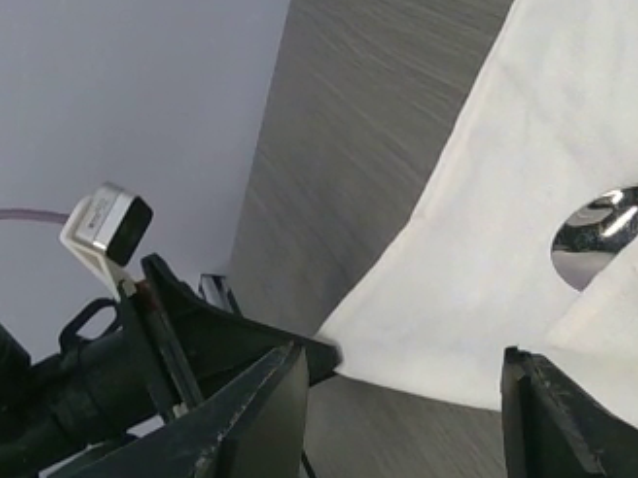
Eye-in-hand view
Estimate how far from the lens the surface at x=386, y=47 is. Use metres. 0.485m.
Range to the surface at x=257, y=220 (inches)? 27.3in.
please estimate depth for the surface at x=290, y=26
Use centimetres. 66.7cm.
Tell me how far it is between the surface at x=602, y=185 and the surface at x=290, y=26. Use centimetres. 43.2cm.
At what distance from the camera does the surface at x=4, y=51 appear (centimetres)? 69.0cm.
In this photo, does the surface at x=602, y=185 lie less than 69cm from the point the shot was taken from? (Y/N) Y.
